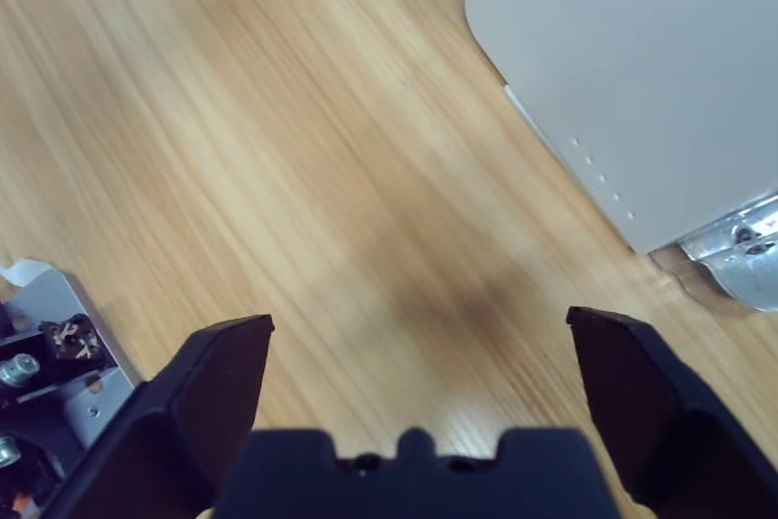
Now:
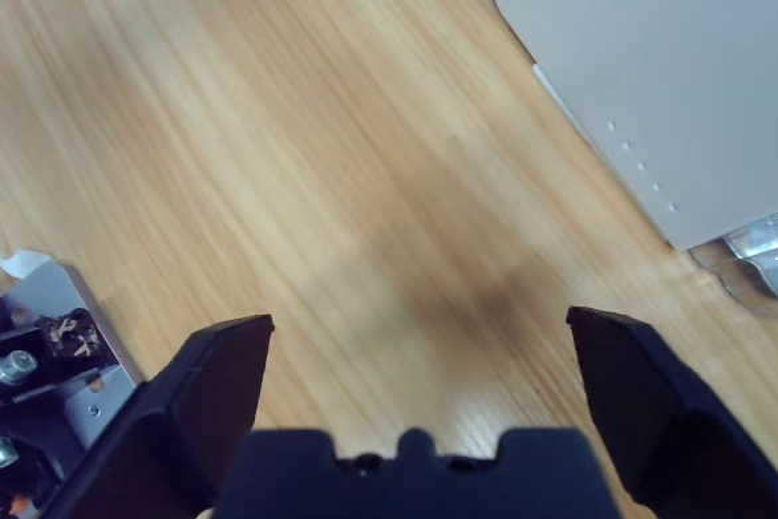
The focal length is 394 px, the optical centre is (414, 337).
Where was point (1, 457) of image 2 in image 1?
[5, 455]
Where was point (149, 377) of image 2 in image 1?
[148, 378]
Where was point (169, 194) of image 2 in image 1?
[166, 206]
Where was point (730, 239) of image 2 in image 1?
[684, 242]
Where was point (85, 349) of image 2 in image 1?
[86, 352]
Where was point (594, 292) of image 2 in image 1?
[565, 295]
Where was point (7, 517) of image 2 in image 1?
[10, 513]
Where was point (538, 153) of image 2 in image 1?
[511, 167]
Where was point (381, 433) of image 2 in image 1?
[373, 434]
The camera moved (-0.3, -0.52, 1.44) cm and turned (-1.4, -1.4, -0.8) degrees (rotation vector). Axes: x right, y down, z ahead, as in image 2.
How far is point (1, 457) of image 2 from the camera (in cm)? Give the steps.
Same point in image 1: (5, 455)
Lens distortion: too large to triangulate
Estimated depth ≈ 17.8 cm
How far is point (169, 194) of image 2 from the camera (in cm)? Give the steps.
Same point in image 1: (166, 206)
Lens distortion: small
With the camera's turn undone = (166, 206) rotated by (1.4, 1.4, 0.8) degrees = (179, 194)
Shift in x = 179 − 169 = 10 px
Pixels from centre = 179 − 414 = -235 px
Depth = (focal length × move right − pixels from centre × move ahead) / shift = (394 × (-0.3) − (-235) × 1.44) / 10 = (-118.2 − (-338.4)) / 10 = 220.2 / 10 = 22.0 cm
